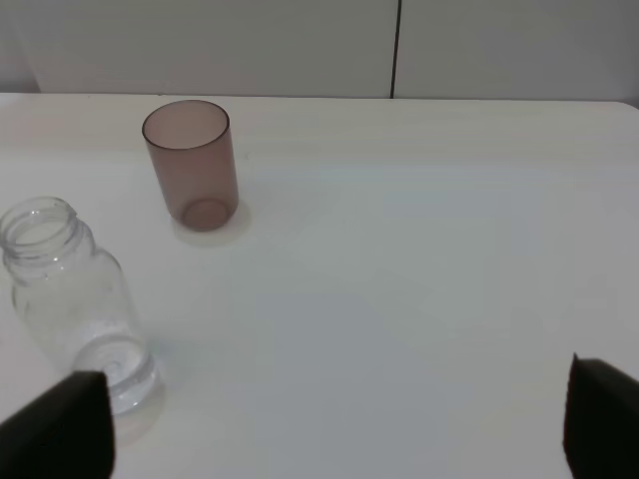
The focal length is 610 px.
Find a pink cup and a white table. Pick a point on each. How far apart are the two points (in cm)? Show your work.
Pink cup: at (193, 166), depth ≈ 48.6 cm
White table: at (419, 298), depth ≈ 48.3 cm
Gap across the image ≈ 20.9 cm
Depth gap = 48.6 - 48.3 = 0.3 cm
Distance = √(gap across the image² + depth gap²) = √(20.9² + 0.3²) = 20.9 cm
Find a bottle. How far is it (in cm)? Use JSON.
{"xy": [75, 298], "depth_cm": 35.3}
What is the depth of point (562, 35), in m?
0.636
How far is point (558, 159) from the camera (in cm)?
60.7
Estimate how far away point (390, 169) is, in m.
0.602
